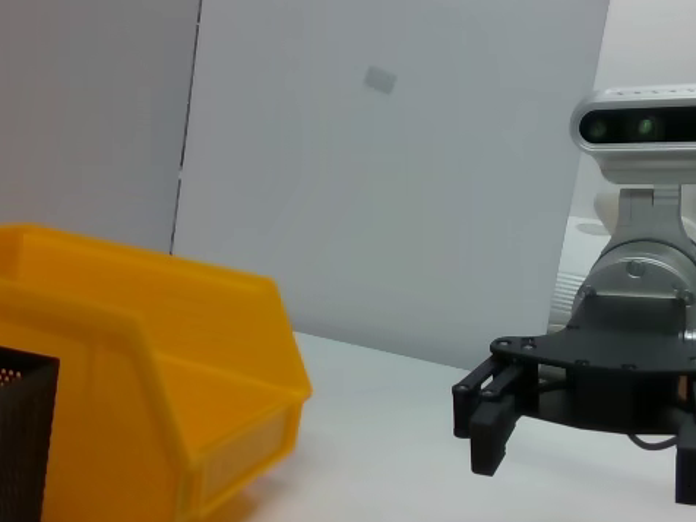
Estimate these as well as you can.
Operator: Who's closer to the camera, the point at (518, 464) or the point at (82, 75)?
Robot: Should be the point at (518, 464).
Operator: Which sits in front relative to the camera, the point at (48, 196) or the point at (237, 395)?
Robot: The point at (237, 395) is closest.
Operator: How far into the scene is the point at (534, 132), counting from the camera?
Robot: Roughly 86.7 centimeters.
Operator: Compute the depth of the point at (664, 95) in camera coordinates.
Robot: I'd estimate 40.7 centimeters.
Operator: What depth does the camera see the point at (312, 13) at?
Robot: Somewhere near 89.6 centimeters.
